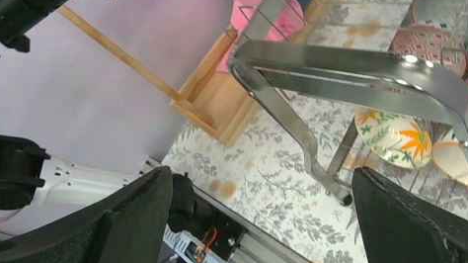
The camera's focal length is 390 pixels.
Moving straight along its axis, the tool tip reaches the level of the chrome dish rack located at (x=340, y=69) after 8.9 centimeters.
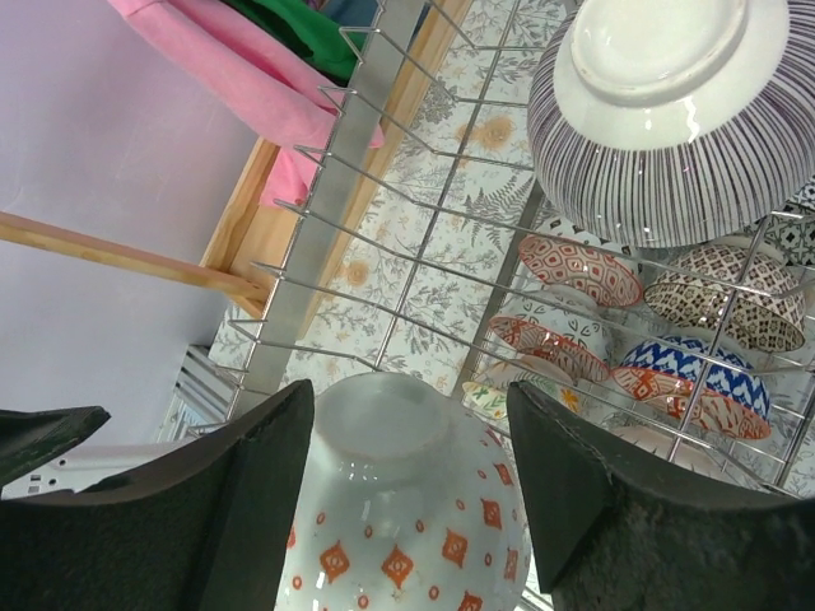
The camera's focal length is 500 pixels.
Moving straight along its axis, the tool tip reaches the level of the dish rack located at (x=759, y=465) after 9.5 centimeters.
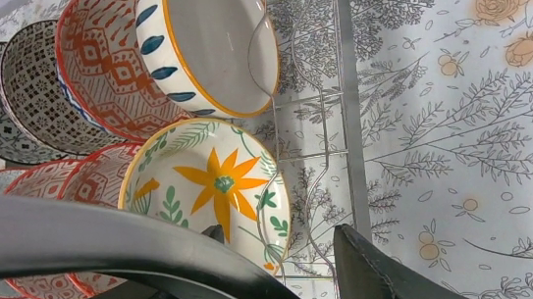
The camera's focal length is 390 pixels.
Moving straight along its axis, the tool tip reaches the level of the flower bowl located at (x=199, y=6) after 16.5 centimeters.
